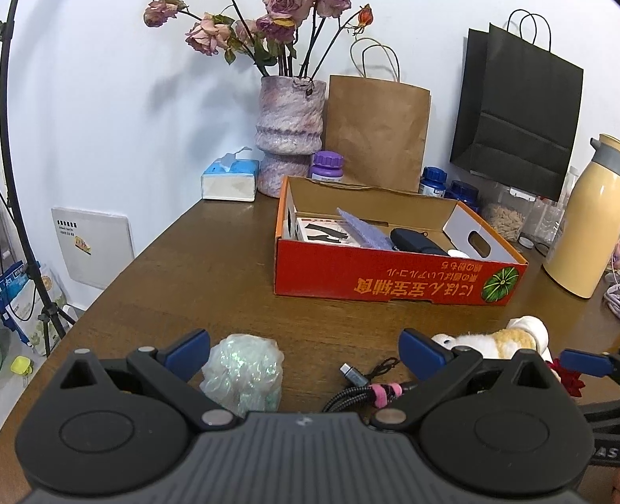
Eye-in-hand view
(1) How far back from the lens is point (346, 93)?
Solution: Roughly 51.4cm.
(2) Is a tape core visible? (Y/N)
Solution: N
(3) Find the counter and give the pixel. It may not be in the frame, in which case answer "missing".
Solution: (227, 271)
